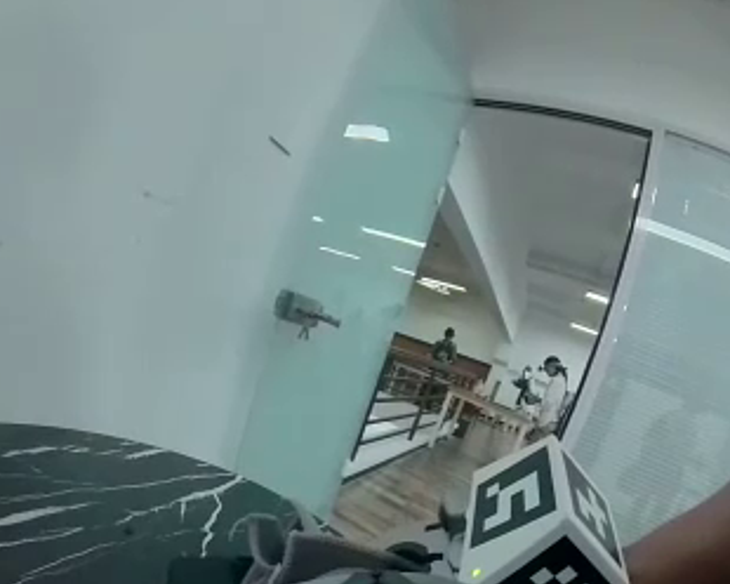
Let me know the depth of point (x=660, y=514). Give it in inches. 38.8
Point (x=189, y=425) — depth in inches? 34.2
How much distance separates the camera from point (x=293, y=267) in inches? 43.4
Could you estimate how far point (x=128, y=432) is from the camera in inches? 28.4
How much distance separates the camera from point (x=625, y=135) in inches? 57.6
Point (x=109, y=316) or point (x=644, y=201): which one is farther away from the camera? point (x=644, y=201)
